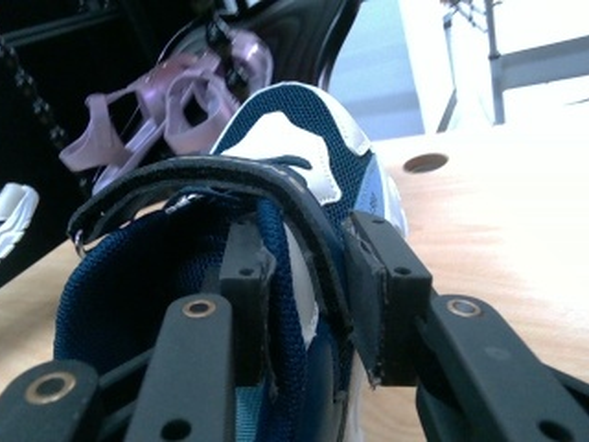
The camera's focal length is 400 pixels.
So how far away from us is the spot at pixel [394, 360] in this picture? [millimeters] 80 millimeters.
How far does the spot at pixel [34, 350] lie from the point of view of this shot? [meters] 0.396 meters.
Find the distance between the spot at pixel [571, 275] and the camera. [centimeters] 26.8 centimeters.
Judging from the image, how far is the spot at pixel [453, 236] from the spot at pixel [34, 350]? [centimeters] 42.4 centimeters.
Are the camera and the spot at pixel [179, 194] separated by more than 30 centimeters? No.
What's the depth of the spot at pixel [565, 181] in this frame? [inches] 13.9 inches.
